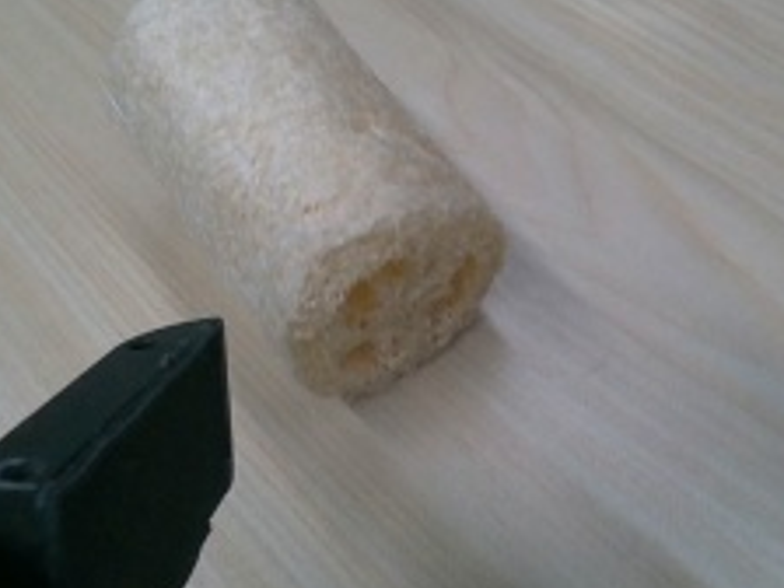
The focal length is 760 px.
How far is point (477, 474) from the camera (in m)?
0.146
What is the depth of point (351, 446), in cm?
14.9
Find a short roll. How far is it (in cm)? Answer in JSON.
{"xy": [302, 236], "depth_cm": 12.0}
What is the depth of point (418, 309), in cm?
13.9
